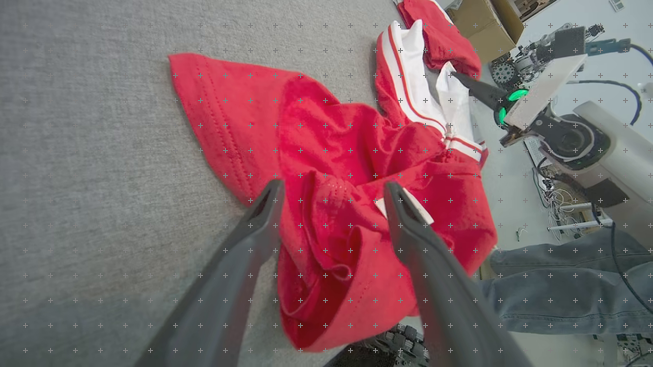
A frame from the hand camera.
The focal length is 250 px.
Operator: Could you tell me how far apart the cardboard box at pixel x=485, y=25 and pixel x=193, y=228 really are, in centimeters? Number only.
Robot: 127.5
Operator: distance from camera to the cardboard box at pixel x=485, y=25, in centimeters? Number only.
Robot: 97.4
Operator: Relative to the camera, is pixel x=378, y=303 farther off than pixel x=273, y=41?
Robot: no
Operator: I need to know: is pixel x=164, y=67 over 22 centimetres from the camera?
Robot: no
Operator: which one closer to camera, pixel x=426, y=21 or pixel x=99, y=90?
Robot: pixel x=99, y=90
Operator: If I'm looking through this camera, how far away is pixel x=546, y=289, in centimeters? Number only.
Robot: 61.3
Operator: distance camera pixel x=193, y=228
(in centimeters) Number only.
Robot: 11.0
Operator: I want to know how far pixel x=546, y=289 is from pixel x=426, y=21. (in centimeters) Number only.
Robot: 72.0
